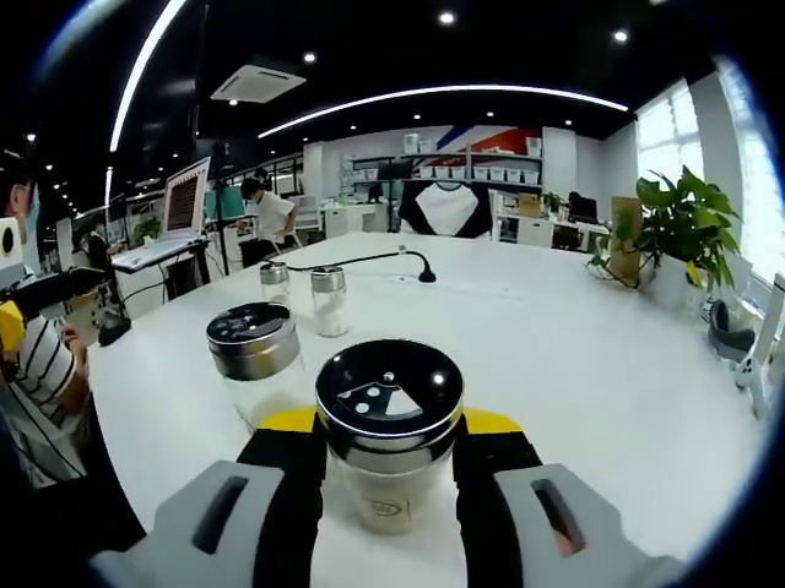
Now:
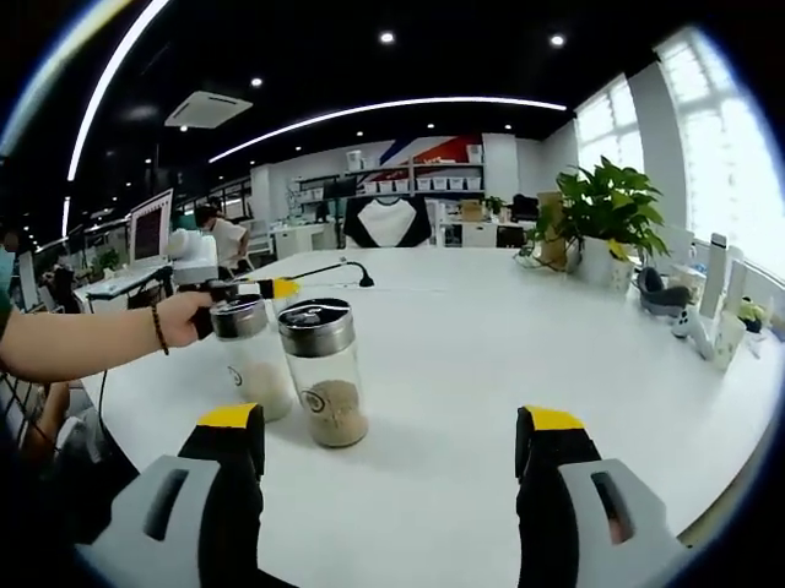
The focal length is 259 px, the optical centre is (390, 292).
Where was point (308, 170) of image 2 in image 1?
[363, 150]
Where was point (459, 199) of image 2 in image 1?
[516, 191]
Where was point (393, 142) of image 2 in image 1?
[451, 128]
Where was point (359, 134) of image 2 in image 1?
[417, 117]
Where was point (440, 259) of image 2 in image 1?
[506, 256]
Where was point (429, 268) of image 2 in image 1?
[494, 267]
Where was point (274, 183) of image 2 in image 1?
[327, 160]
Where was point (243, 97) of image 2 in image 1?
[296, 72]
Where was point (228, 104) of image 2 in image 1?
[280, 79]
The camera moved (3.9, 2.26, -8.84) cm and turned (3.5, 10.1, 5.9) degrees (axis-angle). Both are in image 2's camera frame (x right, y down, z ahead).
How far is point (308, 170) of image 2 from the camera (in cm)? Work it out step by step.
Match in image 1: (363, 150)
Lens distortion: too large to triangulate
Depth by eye ≈ 545.4 cm
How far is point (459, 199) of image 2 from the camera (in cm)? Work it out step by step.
Match in image 1: (516, 191)
Lens distortion: too large to triangulate
Depth by eye ≈ 464.8 cm
